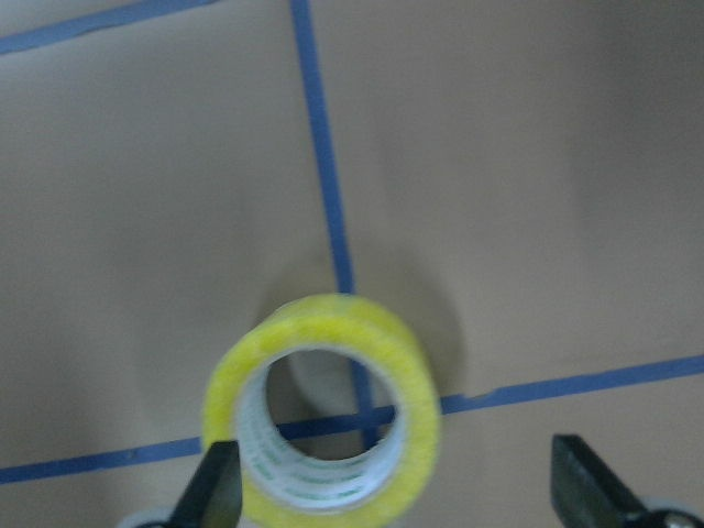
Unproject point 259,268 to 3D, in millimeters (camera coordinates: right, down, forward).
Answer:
(-52, 3, 278)

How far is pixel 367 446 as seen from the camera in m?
0.28

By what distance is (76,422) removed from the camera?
298mm

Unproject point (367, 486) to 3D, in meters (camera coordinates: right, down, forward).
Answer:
(0.007, 0.108, 0.249)

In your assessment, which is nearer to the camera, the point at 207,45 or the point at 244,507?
the point at 244,507

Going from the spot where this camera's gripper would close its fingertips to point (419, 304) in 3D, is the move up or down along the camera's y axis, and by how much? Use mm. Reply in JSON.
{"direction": "up", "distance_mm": 36}

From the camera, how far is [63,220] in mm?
284

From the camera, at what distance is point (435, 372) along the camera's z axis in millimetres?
277

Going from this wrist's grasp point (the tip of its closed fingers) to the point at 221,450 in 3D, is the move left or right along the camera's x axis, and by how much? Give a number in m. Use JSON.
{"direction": "left", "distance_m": 0.047}

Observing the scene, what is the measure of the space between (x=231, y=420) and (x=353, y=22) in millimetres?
205

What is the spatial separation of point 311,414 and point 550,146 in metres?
0.19

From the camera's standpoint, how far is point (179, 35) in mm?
267

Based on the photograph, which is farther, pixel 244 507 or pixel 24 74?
pixel 24 74

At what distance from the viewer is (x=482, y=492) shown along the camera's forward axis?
0.28 m

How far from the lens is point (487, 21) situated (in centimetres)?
25.3

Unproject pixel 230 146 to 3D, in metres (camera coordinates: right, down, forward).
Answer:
(-0.066, -0.062, 0.271)

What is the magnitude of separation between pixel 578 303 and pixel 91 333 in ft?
0.88

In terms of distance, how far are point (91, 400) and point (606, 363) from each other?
0.942ft

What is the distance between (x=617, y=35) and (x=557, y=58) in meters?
0.03

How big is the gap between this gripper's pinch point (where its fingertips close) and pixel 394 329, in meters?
0.09

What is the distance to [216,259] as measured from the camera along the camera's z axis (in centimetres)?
27.9

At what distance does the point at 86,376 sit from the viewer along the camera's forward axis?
0.29 metres

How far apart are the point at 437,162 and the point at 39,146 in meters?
0.22

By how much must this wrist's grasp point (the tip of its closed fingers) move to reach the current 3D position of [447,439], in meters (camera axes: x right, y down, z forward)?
(0.039, 0.039, 0.121)

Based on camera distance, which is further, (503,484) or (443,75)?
(503,484)
